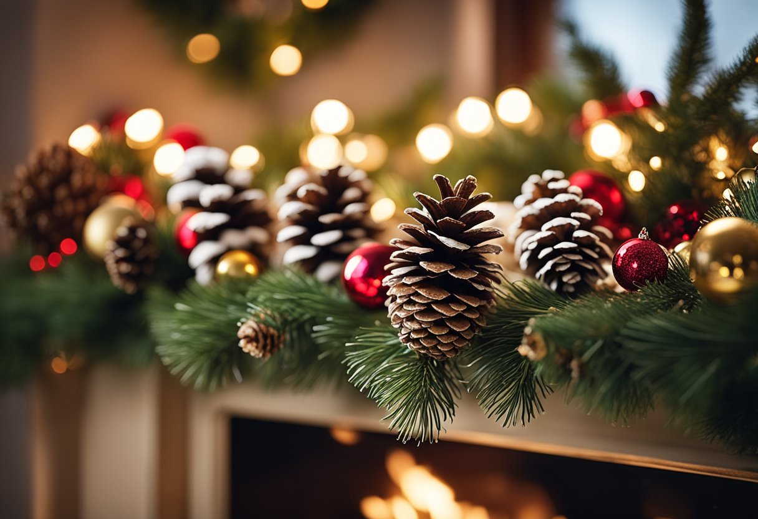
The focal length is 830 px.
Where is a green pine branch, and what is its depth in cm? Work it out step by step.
Pixel: (503, 358)
Edges: (498, 421), (523, 281)
Apparent size = √((523 − 498)² + (421 − 281)²) = 142 px
True size ≈ 8.5 cm
Distance from the camera = focal length × true size ÷ apparent size = 830 × 8.5 ÷ 142 = 49.7 cm
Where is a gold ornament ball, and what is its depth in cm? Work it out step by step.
Pixel: (107, 223)
Edges: (86, 249), (127, 196)
Apparent size = √((127 − 86)² + (249 − 196)²) = 67 px
True size ≈ 5.4 cm
Distance from the camera = focal length × true size ÷ apparent size = 830 × 5.4 ÷ 67 = 66.9 cm
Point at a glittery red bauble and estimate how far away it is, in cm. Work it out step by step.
Pixel: (367, 274)
Edges: (362, 305), (371, 244)
Apparent size = √((371 − 362)² + (305 − 244)²) = 62 px
True size ≈ 4.0 cm
Distance from the camera = focal length × true size ÷ apparent size = 830 × 4.0 ÷ 62 = 53.5 cm
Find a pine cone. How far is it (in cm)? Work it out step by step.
Pixel: (442, 272)
Edges: (429, 354), (459, 181)
Apparent size = √((459 − 429)² + (354 − 181)²) = 176 px
True size ≈ 10.2 cm
Distance from the camera = focal length × true size ÷ apparent size = 830 × 10.2 ÷ 176 = 48.1 cm
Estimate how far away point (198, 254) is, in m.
0.61
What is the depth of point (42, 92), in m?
0.77
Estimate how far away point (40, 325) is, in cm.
71.8
